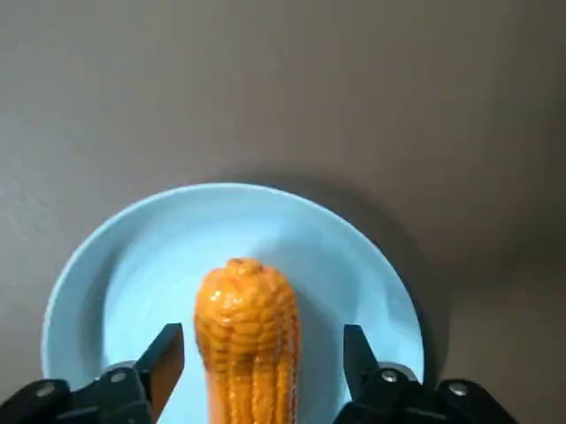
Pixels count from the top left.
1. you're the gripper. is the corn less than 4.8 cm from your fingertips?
Yes.
